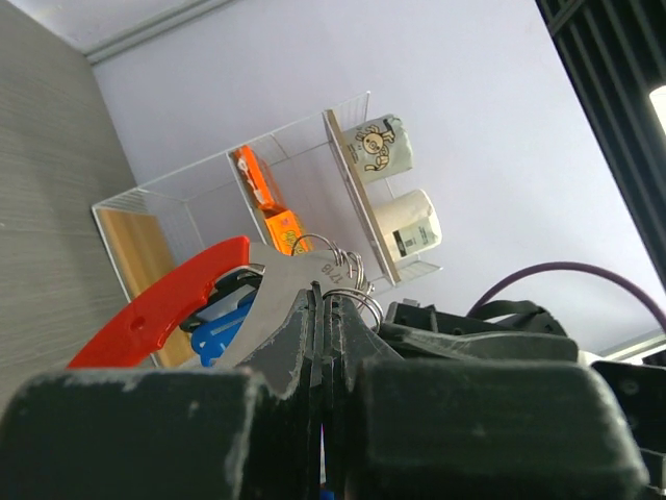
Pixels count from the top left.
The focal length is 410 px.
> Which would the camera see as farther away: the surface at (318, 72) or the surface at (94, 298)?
Farther: the surface at (318, 72)
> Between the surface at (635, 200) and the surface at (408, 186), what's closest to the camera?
Pretty sure it's the surface at (408, 186).
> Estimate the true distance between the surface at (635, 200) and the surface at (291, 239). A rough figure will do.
2.92 meters
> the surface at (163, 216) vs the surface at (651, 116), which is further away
The surface at (651, 116) is further away.
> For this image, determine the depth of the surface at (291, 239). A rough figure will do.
0.67 meters or so.
